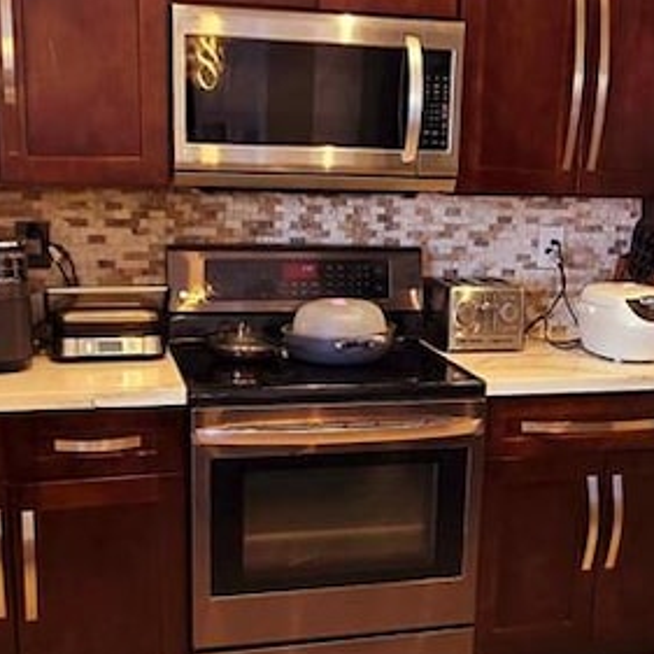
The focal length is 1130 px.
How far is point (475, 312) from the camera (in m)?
3.047
